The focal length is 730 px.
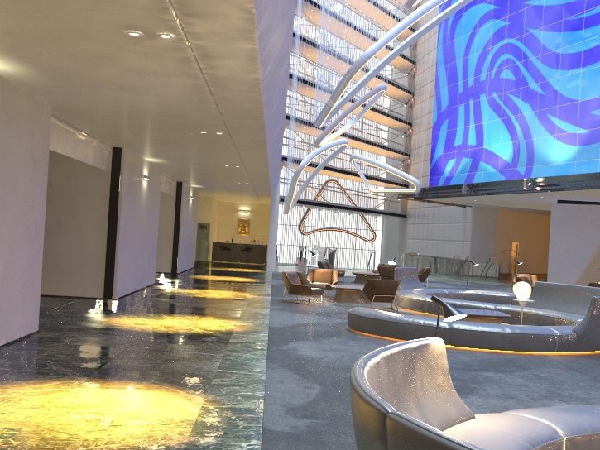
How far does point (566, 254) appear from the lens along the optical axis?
3427cm

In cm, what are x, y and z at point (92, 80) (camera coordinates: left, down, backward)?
(257, -178, -910)

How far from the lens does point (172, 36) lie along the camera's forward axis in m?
6.75

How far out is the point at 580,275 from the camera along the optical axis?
3360 centimetres

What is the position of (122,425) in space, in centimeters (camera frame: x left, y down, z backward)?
(151, 170, -620)

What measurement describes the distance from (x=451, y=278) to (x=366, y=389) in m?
34.4

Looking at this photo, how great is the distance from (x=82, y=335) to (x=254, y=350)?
8.72 feet

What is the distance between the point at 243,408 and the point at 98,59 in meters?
3.98

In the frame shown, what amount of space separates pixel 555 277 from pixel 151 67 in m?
29.9

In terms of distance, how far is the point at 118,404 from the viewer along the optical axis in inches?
272

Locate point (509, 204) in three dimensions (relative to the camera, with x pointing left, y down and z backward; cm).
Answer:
(-1151, -111, -4028)

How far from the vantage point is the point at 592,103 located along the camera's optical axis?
30233mm

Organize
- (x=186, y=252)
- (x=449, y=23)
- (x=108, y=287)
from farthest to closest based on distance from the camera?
1. (x=449, y=23)
2. (x=186, y=252)
3. (x=108, y=287)

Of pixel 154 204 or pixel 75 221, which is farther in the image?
pixel 154 204

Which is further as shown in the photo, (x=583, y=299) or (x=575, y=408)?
(x=583, y=299)

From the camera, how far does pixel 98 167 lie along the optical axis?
51.7 feet

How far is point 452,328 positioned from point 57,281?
9.18 m

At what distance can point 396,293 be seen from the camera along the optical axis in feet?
58.0

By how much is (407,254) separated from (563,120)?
29583 millimetres

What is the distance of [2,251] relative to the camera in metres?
9.49

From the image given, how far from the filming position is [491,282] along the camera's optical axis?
35183 millimetres

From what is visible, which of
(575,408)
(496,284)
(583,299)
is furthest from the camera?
(496,284)

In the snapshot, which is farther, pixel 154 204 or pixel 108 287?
pixel 154 204
